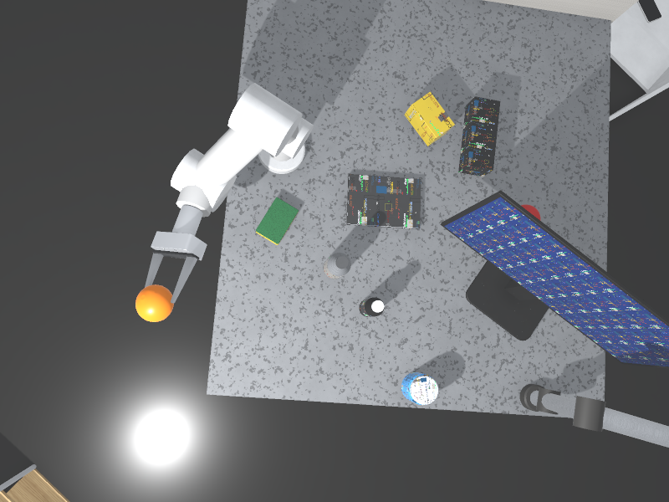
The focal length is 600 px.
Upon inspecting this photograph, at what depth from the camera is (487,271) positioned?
5.549ft

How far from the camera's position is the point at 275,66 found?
169.0 cm

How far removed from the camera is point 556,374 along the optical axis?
1.692m

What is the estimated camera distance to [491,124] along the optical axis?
1677mm

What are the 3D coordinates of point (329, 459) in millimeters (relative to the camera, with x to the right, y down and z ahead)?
(-17, 776, 2249)

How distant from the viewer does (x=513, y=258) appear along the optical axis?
143.1 centimetres

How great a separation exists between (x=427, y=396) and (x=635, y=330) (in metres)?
0.512

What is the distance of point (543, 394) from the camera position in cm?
156.3

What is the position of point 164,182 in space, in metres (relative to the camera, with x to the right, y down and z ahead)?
(-0.645, -0.258, 2.291)

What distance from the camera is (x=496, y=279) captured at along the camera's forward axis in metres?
1.692

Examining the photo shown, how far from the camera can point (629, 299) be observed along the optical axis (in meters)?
1.220

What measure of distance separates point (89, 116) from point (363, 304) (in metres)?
1.382

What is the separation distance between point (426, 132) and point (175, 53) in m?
1.195

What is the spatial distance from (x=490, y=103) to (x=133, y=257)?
4.513 ft

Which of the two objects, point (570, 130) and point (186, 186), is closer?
point (186, 186)

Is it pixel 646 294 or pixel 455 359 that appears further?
pixel 646 294

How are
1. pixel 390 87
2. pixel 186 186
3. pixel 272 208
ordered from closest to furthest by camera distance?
1. pixel 186 186
2. pixel 272 208
3. pixel 390 87
